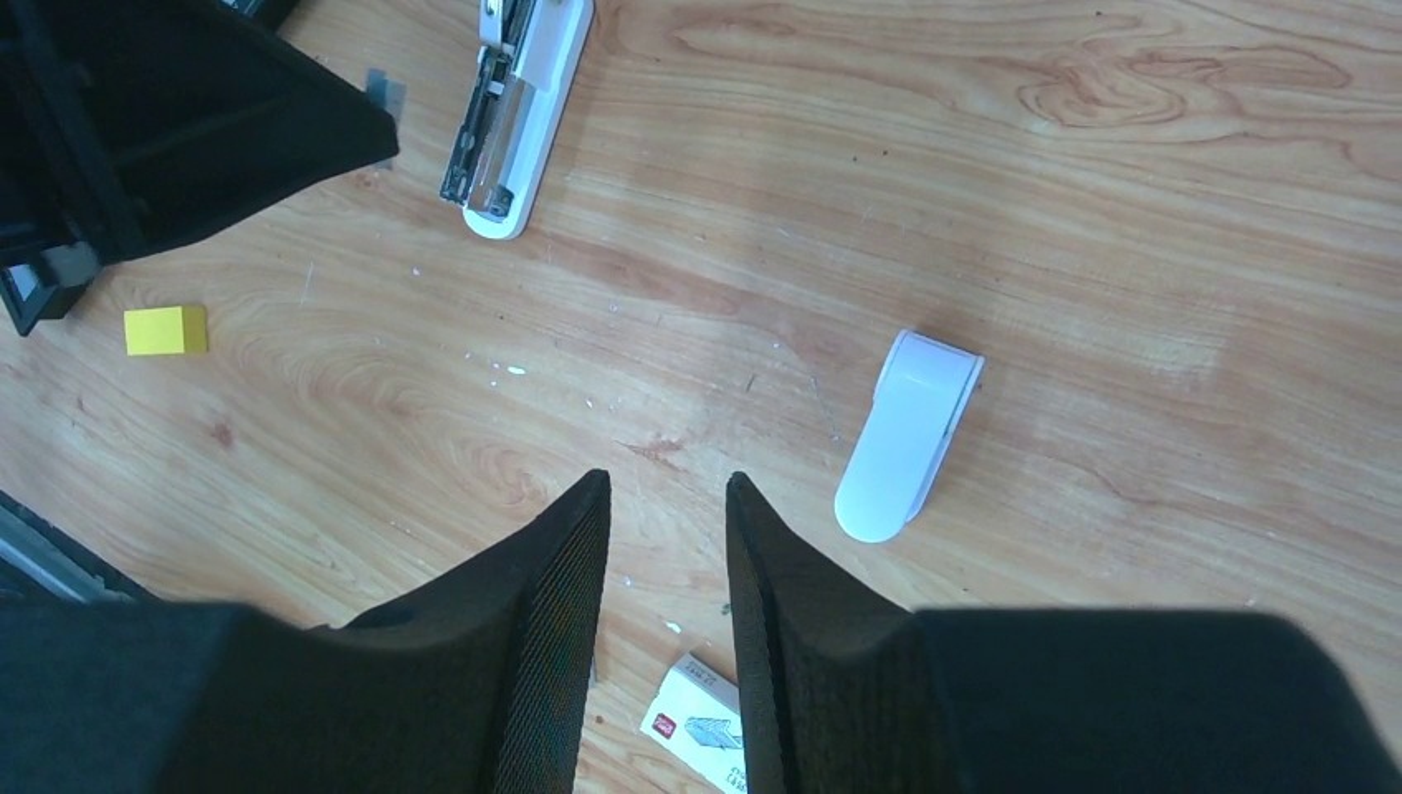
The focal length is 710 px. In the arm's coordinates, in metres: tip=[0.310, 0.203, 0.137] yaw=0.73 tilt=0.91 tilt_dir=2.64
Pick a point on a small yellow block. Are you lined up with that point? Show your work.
Small yellow block: at (162, 331)
Going straight down, the gripper lands at: (806, 439)
Gap right in the picture: about -0.350 m
Gap up in the picture: about 0.046 m
Picture right, in the arm's axes = (cos(yaw), sin(yaw)) = (cos(0.73), sin(0.73)) = (0.745, 0.667)
Picture up, in the arm's axes = (-sin(yaw), cos(yaw)) = (-0.667, 0.745)
Move = gap right * picture right + gap up * picture up = -0.350 * (0.745, 0.667) + 0.046 * (-0.667, 0.745) = (-0.291, -0.199) m
Goal = tip + move = (0.310, 0.203) + (-0.291, -0.199) = (0.019, 0.004) m
Length of the move = sqrt((-0.291)^2 + (-0.199)^2) = 0.353 m
Lined up (within 0.02 m)? 0.353 >= 0.02, so no
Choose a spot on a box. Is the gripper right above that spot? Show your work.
Box: at (693, 715)
Going straight down, the gripper lands at: (806, 439)
Gap right in the picture: about -0.040 m
Gap up in the picture: about -0.104 m
Picture right, in the arm's axes = (cos(yaw), sin(yaw)) = (cos(0.73), sin(0.73)) = (0.745, 0.667)
Picture up, in the arm's axes = (-sin(yaw), cos(yaw)) = (-0.667, 0.745)
Move = gap right * picture right + gap up * picture up = -0.040 * (0.745, 0.667) + (-0.104) * (-0.667, 0.745) = (0.040, -0.104) m
Goal = tip + move = (0.310, 0.203) + (0.040, -0.104) = (0.350, 0.099) m
Length of the move = sqrt(0.040^2 + (-0.104)^2) = 0.111 m
Lined up (within 0.02 m)? 0.111 >= 0.02, so no
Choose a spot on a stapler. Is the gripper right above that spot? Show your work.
Stapler: at (533, 32)
Going straight down, the gripper lands at: (806, 439)
Gap right in the picture: about -0.096 m
Gap up in the picture: about 0.150 m
Picture right, in the arm's axes = (cos(yaw), sin(yaw)) = (cos(0.73), sin(0.73)) = (0.745, 0.667)
Picture up, in the arm's axes = (-sin(yaw), cos(yaw)) = (-0.667, 0.745)
Move = gap right * picture right + gap up * picture up = -0.096 * (0.745, 0.667) + 0.150 * (-0.667, 0.745) = (-0.172, 0.048) m
Goal = tip + move = (0.310, 0.203) + (-0.172, 0.048) = (0.138, 0.251) m
Length of the move = sqrt((-0.172)^2 + 0.048^2) = 0.179 m
Lined up (within 0.02 m)? 0.179 >= 0.02, so no
